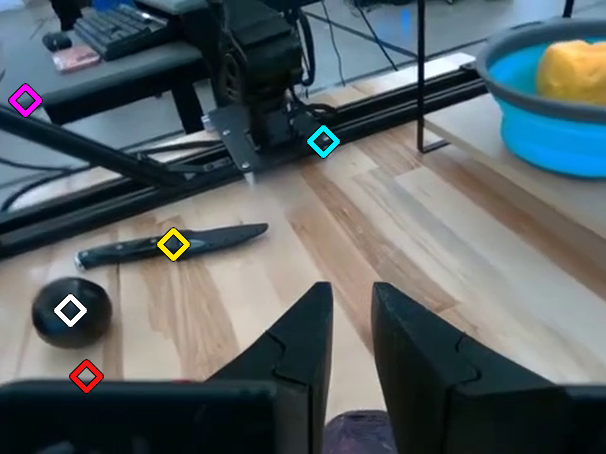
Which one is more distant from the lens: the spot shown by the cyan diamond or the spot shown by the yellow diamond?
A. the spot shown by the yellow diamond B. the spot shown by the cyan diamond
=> B
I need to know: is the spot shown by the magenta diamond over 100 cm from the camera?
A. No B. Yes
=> A
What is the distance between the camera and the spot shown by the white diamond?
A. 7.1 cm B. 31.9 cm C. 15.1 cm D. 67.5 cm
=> B
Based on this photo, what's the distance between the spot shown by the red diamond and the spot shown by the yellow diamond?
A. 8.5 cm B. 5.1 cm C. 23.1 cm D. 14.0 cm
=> D
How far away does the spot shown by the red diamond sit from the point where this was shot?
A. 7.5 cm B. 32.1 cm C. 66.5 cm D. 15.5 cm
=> B
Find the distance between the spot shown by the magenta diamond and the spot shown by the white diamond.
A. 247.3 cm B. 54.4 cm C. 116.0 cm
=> B
